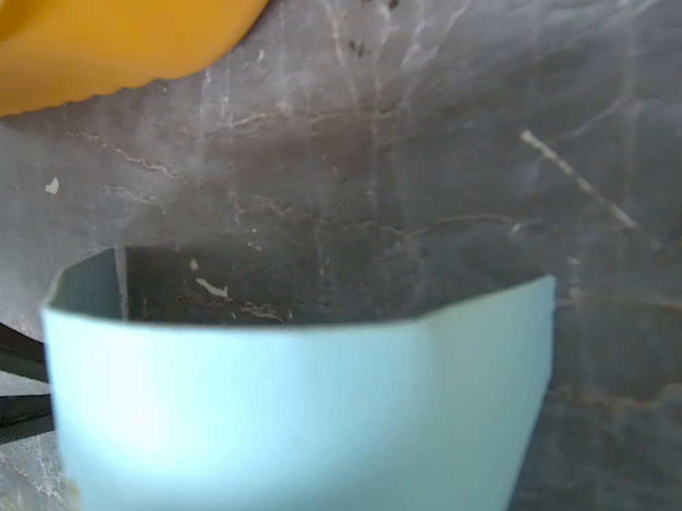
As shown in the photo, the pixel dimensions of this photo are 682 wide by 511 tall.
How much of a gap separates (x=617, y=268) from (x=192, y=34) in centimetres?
9.7

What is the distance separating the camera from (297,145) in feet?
0.383

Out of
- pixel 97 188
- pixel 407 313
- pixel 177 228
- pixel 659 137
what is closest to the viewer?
pixel 659 137

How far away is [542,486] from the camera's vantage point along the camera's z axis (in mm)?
90

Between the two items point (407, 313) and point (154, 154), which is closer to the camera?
point (407, 313)

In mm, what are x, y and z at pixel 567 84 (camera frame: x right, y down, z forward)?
(38, -27, 87)

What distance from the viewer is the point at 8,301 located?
0.689ft

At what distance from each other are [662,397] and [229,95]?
0.379 feet

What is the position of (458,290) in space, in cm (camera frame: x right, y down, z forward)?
(2.4, 0.7, 9.7)

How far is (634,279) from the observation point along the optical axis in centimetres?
8.3

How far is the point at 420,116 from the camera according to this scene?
0.100 m

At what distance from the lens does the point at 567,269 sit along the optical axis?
0.088 m

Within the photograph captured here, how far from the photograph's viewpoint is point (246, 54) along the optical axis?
0.406ft

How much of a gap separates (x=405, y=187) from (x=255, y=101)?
4.8cm

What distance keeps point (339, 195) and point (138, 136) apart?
80mm

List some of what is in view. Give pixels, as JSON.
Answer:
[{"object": "light blue envelope", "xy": [287, 467]}]

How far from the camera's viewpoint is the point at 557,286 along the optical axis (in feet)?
0.290

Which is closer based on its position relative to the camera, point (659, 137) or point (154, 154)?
point (659, 137)
